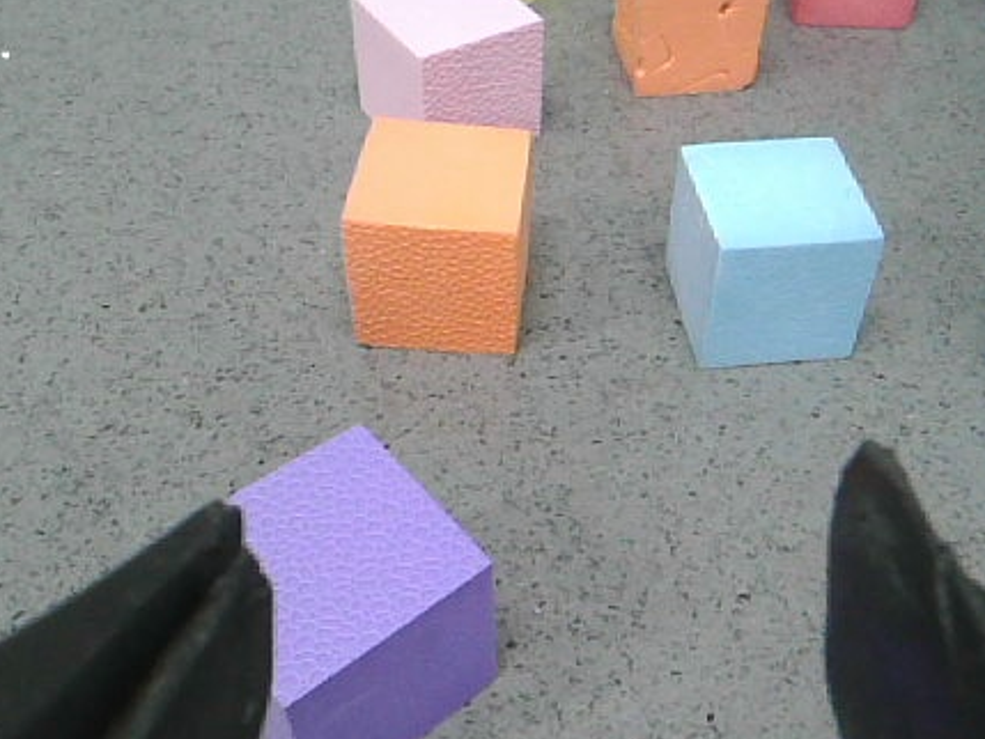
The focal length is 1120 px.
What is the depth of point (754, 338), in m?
0.404
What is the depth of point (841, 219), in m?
0.384
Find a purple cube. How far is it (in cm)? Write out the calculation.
Position in the image: (384, 586)
Edges: (263, 478), (430, 728)
Apparent size = sqrt((430 - 263)^2 + (728 - 478)^2) = 301 px
Actual size ≈ 8.1 cm
Distance = focal length * actual size / apparent size = 1120 * 8.1 / 301 = 30.1 cm
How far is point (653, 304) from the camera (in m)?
0.437
